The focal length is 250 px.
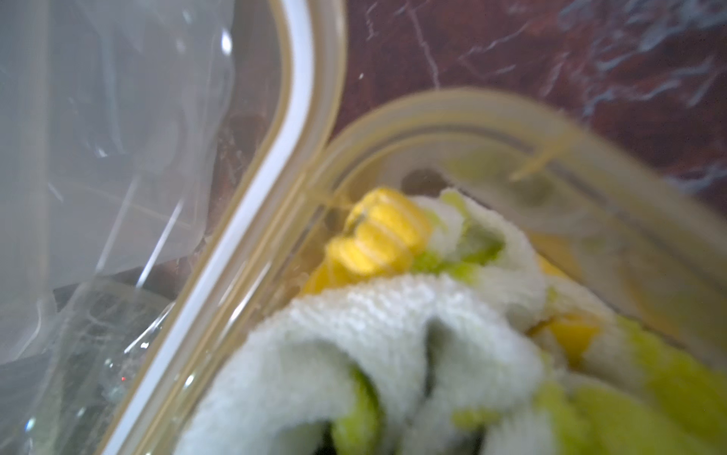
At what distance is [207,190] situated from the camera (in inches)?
5.18

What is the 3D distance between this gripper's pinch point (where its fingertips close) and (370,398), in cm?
4.5

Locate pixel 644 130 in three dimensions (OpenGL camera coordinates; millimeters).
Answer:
(87, 27, -76)

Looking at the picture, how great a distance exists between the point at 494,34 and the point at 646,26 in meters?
0.04

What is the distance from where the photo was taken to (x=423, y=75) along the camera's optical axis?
9.5cm

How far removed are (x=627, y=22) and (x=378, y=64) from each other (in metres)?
0.07

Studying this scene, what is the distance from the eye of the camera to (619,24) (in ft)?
0.25

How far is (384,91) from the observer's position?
0.10m

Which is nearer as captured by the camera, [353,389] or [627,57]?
[353,389]

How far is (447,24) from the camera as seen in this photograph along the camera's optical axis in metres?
0.09

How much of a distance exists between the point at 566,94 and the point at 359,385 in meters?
0.10

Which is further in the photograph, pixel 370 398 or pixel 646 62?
pixel 646 62

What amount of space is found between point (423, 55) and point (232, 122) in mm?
90

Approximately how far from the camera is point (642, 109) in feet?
0.25

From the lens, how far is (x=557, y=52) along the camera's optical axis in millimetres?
81

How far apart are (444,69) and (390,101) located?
22mm

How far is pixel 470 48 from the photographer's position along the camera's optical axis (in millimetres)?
89

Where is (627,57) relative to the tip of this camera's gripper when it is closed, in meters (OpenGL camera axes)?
(0.081, 0.098, 0.019)

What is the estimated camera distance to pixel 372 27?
0.10 metres

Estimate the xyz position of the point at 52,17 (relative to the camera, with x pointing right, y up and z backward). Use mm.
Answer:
(-191, 125, -161)

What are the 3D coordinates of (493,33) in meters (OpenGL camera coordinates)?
(0.047, 0.062, -0.087)
